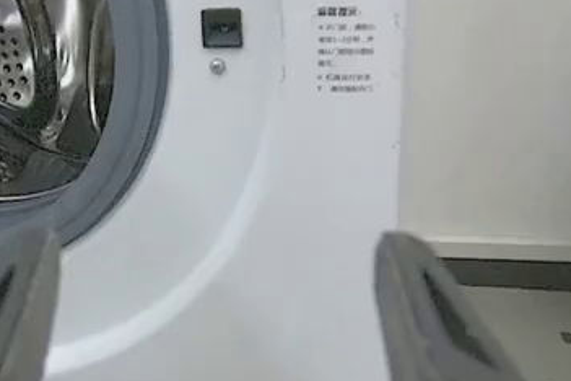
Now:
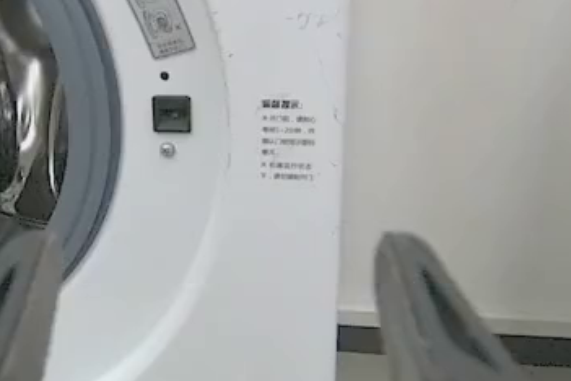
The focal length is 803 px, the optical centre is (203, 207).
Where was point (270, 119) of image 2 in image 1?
[327, 28]
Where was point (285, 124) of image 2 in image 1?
[342, 33]
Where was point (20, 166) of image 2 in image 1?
[60, 103]
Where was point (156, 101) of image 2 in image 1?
[206, 15]
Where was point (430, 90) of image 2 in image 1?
[481, 9]
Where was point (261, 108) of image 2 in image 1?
[316, 17]
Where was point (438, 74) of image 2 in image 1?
out of view
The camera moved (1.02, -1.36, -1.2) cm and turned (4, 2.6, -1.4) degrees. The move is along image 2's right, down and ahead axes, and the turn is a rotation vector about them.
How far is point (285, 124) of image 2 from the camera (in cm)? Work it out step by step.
Match in image 1: (342, 33)
Lens distortion: small
With the camera's turn undone = (342, 33) rotated by (-4, -2.6, 1.4) degrees = (307, 95)
Disparity in y = 95 - 124 = -29 px
Pixels from centre = 95 - 207 = -112 px
Depth = (focal length * move down - pixels from centre * move ahead) / disparity = (803 * (-1.36) - (-112) * (-1.2)) / (-29) = (-1092.08 - 134.4) / (-29) = -1226.48 / (-29) = 42.3 cm
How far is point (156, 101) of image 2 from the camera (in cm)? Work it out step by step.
Match in image 1: (206, 15)
Lens distortion: small
With the camera's turn undone = (206, 15) rotated by (-4, -2.6, 1.4) degrees = (174, 73)
Disparity in y = 73 - 101 = -28 px
Pixels from centre = 73 - 207 = -134 px
Depth = (focal length * move down - pixels from centre * move ahead) / disparity = (803 * (-1.36) - (-134) * (-1.2)) / (-28) = (-1092.08 - 160.8) / (-28) = -1252.88 / (-28) = 44.7 cm
